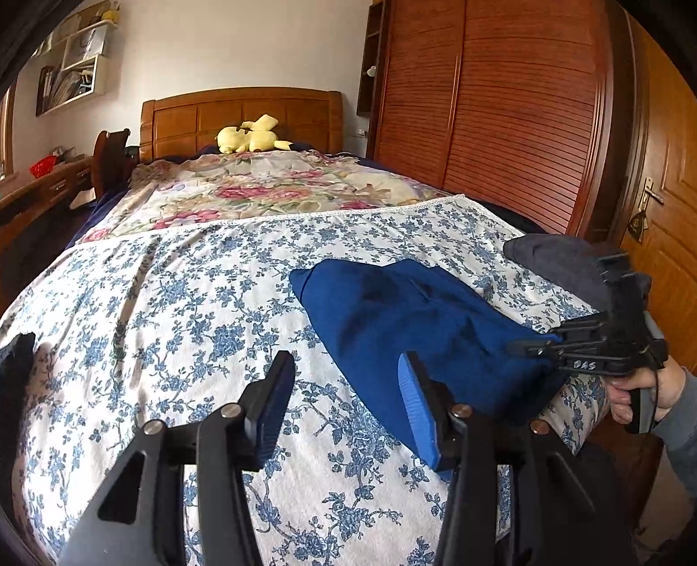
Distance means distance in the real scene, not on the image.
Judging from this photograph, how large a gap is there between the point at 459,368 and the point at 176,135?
6.393ft

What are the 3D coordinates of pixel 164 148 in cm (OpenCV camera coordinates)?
(-120.0, -88.1, 132.1)

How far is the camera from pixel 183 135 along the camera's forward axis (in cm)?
135.2

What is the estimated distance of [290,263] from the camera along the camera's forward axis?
51.2 centimetres

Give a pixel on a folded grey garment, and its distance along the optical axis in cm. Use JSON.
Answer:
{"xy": [555, 259], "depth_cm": 46.2}

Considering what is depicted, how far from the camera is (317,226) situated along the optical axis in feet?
2.222

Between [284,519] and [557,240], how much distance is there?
0.693 meters

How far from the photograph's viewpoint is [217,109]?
138.8cm

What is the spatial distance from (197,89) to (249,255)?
5.561 feet

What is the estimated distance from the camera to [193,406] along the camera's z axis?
23.3 centimetres

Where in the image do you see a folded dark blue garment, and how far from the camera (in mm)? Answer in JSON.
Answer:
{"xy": [417, 321], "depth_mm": 308}

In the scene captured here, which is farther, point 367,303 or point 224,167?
point 224,167

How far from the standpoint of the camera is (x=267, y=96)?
4.920 ft

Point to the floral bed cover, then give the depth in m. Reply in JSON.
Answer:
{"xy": [173, 304], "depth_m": 0.375}

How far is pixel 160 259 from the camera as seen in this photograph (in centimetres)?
48.1

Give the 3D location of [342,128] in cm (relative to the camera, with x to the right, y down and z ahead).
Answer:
(-4.9, -116.5, 182.5)

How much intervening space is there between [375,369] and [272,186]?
975 millimetres

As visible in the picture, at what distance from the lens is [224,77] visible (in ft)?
4.376

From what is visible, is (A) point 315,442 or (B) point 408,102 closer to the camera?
(A) point 315,442

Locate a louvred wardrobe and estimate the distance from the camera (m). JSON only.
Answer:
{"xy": [506, 103], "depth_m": 0.750}

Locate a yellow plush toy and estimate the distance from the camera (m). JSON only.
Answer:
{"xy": [250, 136], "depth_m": 1.441}

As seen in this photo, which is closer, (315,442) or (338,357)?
(315,442)
